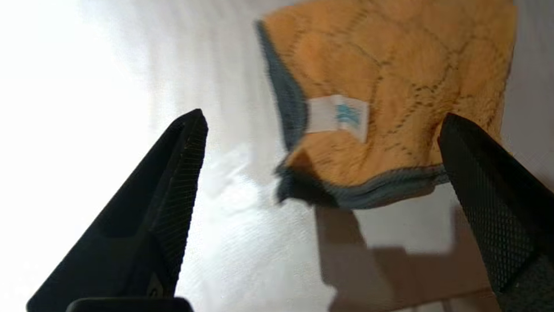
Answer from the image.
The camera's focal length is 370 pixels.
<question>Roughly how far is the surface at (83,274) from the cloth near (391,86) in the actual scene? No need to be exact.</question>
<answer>about 6 in</answer>
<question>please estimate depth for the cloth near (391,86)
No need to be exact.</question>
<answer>about 7 in</answer>
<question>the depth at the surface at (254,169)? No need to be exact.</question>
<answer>about 9 in</answer>
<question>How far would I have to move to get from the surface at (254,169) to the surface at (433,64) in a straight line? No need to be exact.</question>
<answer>about 5 in</answer>
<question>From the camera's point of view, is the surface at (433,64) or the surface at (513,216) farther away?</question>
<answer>the surface at (433,64)</answer>
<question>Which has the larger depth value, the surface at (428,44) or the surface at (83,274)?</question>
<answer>the surface at (428,44)</answer>
